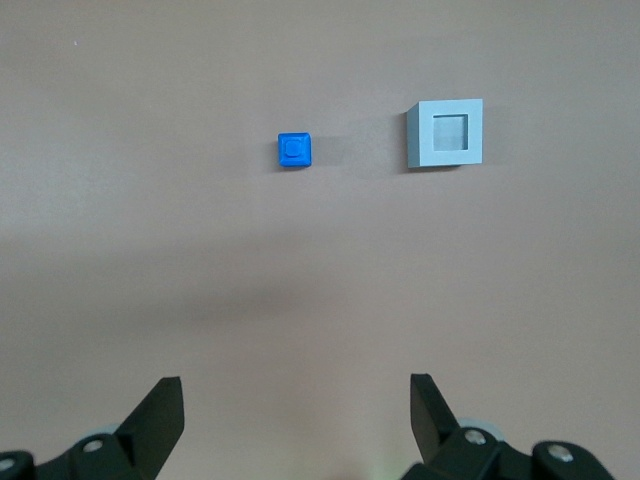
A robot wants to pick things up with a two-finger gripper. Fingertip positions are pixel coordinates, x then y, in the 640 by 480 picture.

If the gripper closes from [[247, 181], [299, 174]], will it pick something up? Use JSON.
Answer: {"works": false, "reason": "slips"}

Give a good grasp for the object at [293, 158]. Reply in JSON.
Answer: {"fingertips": [[273, 151], [317, 150]]}

